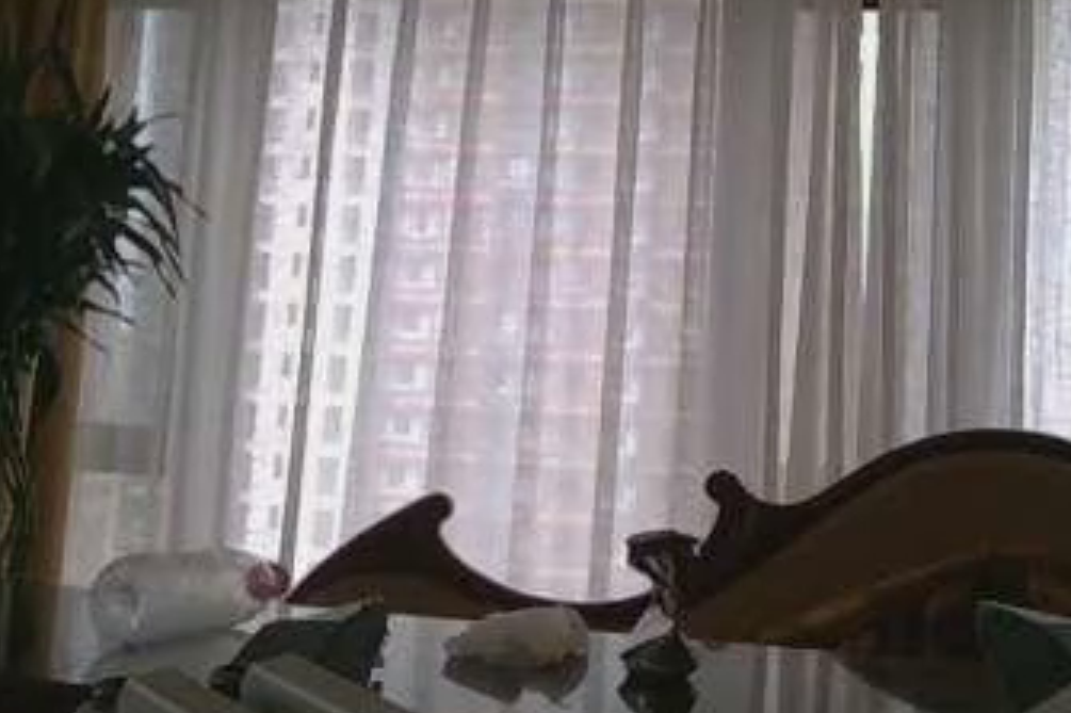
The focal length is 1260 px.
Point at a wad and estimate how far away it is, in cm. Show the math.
Position in the image: (519, 637)
Opposite edges: (448, 647), (585, 634)
Size in the image = sqrt((585 - 448)^2 + (647 - 634)^2) = 138 px
Actual size: about 10.1 cm
Depth = focal length * actual size / size in the image = 1260 * 10.1 / 138 = 92.2 cm
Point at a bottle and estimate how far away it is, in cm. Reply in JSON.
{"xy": [177, 589], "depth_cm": 86.6}
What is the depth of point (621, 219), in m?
2.980
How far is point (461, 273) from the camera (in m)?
3.030
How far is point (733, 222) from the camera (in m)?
2.953
